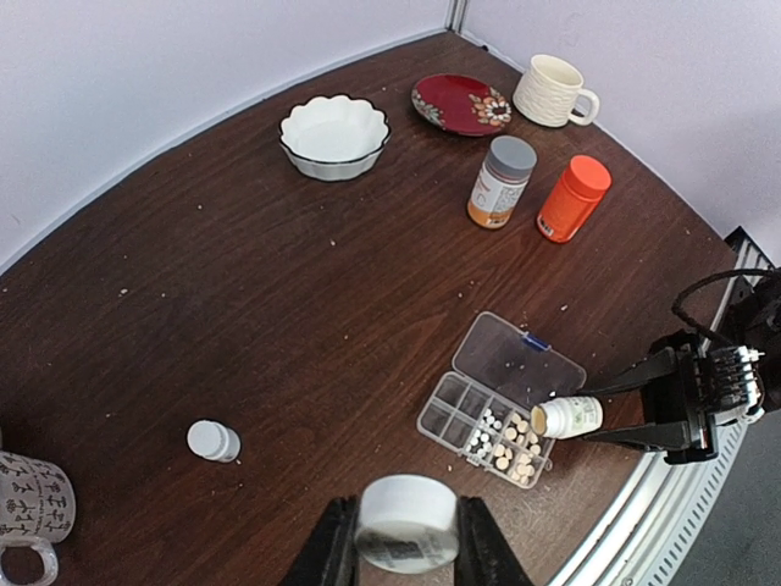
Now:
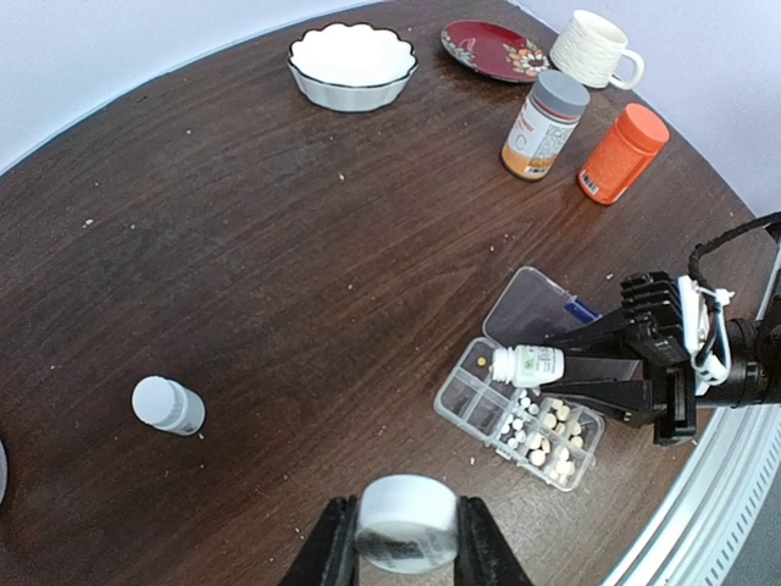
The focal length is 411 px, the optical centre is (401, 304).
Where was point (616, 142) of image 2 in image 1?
[564, 192]
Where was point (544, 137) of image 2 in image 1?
[500, 196]
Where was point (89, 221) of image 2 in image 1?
[124, 290]
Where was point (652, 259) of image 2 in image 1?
[604, 287]
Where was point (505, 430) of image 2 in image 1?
[474, 442]
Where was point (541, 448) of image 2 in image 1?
[504, 455]
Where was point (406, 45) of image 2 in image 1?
[380, 115]
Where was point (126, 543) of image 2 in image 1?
[182, 550]
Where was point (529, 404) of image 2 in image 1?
[493, 421]
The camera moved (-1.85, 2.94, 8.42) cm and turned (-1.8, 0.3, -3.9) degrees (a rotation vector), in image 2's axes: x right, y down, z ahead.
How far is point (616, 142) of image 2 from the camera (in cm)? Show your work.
Same point in image 1: (564, 192)
Lens distortion: too large to triangulate
Depth by eye ≈ 33.8 cm
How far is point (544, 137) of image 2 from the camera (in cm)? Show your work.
Same point in image 1: (500, 196)
Lens distortion: too large to triangulate
Depth by eye ≈ 34.0 cm
